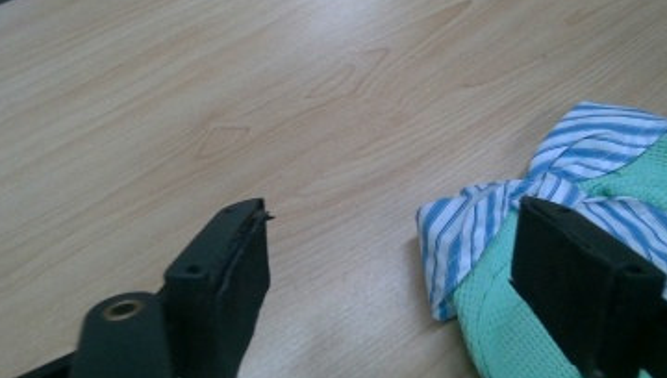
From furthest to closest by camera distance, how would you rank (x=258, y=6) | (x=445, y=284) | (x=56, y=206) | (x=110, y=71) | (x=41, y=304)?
1. (x=258, y=6)
2. (x=110, y=71)
3. (x=56, y=206)
4. (x=41, y=304)
5. (x=445, y=284)

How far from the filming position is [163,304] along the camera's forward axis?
0.227ft

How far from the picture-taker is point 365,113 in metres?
0.226

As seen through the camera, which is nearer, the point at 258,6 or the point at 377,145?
the point at 377,145

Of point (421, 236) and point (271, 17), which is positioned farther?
point (271, 17)

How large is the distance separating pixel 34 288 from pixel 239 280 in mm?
162

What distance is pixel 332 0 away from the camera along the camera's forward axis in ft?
0.885

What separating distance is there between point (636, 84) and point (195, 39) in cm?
26.7

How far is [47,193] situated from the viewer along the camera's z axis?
0.210 m

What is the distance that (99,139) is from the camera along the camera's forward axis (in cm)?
22.5

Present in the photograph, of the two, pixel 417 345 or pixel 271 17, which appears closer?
pixel 417 345

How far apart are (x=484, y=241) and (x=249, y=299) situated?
0.106m

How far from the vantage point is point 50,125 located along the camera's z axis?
0.231m

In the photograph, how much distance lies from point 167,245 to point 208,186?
35 millimetres

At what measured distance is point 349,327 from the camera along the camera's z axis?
173 millimetres

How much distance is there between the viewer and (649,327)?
0.217 ft

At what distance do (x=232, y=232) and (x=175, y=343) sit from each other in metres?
0.023

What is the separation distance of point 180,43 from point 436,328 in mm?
223

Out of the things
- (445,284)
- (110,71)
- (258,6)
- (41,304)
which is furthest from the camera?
(258,6)

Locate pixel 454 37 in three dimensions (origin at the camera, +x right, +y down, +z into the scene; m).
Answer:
(0.076, -0.094, 0.251)

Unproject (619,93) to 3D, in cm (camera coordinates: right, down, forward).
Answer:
(16.5, -5.5, 22.6)

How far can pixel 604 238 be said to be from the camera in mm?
77

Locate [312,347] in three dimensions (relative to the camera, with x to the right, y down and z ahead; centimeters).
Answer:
(-0.9, 6.8, 17.0)
